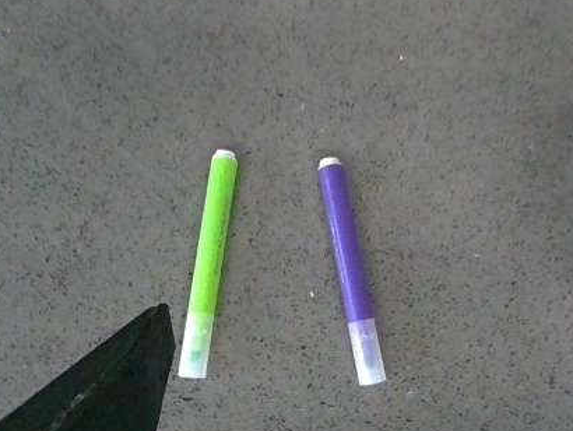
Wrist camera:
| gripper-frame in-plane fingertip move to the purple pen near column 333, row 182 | 13 mm to the left; 79 mm down. |
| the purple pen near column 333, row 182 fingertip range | 229 mm. |
